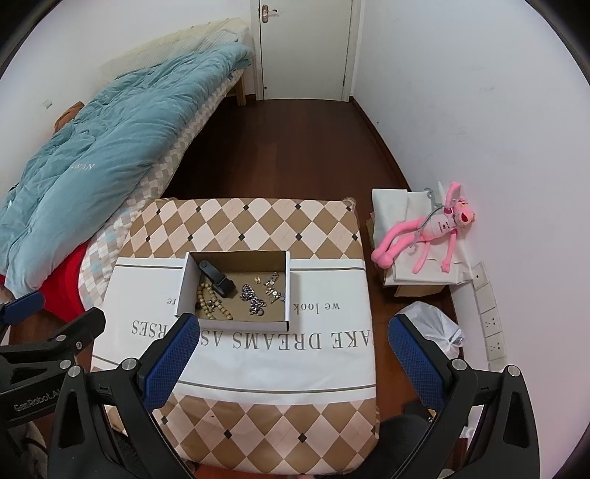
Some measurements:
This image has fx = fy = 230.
Question: Is the spot at [158, 364] in front of the shallow cardboard box at [185, 283], as seen from the camera? Write 1 for yes and 0 for no.
Answer: 1

Question: Is the pink plush toy at [431, 228] in front of the cloth-covered table at [325, 303], as seen from the camera? Write 1 for yes and 0 for no.
Answer: 0

Question: Is the black watch at [217, 278] in front of the plastic bag at [434, 327], as seen from the camera? Write 1 for yes and 0 for no.
Answer: 1

